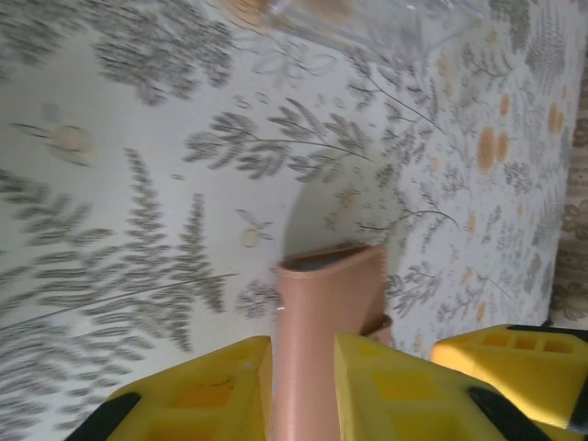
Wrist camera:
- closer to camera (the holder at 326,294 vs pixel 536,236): The holder at 326,294
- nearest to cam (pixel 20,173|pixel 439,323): Pixel 20,173
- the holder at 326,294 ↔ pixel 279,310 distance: 2.4cm
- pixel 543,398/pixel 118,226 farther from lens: Pixel 543,398
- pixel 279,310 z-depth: 16.3cm
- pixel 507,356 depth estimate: 15.0cm
